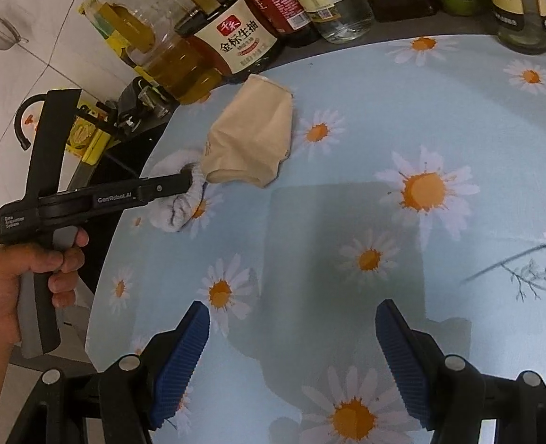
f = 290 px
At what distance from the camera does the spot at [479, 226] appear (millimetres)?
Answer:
125 mm
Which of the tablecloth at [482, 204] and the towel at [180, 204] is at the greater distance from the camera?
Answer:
the towel
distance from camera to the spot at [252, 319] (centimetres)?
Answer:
18.7 cm
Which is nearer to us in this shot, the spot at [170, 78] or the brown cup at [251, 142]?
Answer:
the brown cup at [251, 142]
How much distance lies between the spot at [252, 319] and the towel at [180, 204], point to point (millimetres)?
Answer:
129 mm
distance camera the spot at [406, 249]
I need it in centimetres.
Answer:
14.6 cm
